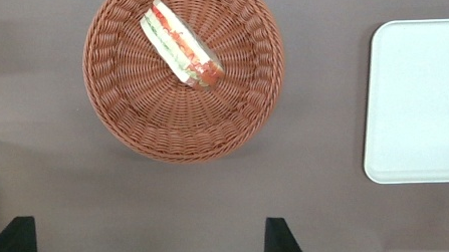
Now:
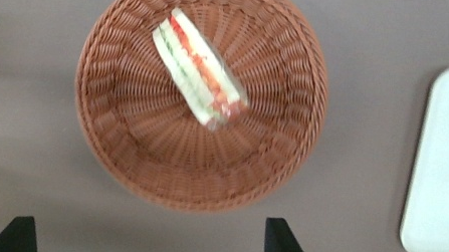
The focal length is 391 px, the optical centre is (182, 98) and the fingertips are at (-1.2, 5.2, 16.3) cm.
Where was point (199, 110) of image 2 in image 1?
[180, 72]
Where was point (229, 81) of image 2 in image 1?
[202, 49]
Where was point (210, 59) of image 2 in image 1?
[185, 34]
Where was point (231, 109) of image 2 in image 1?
[204, 68]
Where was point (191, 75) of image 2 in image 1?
[171, 48]
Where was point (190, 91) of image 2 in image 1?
[172, 59]
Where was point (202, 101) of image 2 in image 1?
[181, 65]
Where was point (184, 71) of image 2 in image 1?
[166, 46]
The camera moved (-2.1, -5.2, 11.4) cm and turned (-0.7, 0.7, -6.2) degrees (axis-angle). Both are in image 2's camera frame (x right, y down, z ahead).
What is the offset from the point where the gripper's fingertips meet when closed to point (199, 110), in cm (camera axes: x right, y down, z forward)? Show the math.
Same point in image 1: (180, 72)
Lens distortion: small
With the camera's turn undone = (180, 72) rotated by (0.7, -0.7, 6.2) degrees = (178, 67)
Disparity in y = 67 - 110 = -43 px
Pixels from centre = 67 - 98 = -31 px
Depth = (focal length * move down - pixels from centre * move ahead) / disparity = (391 * (-5.2) - (-31) * 11.4) / (-43) = (-2033.2 - (-353.4)) / (-43) = -1679.8 / (-43) = 39.1 cm
Right of the camera = (x - centre x) * depth / focal length = (199 - 182) * 39.1 / 391 = 1.7 cm
Down from the camera = (y - centre y) * depth / focal length = (110 - 98) * 39.1 / 391 = 1.2 cm
From the fingertips = (right, down, depth) - fingertips = (1.7, 1.2, 39.1) - (-1.2, 5.2, 16.3) = (2.9, -4.0, 22.8) cm
If I closed now, would that point be between the fingertips? no
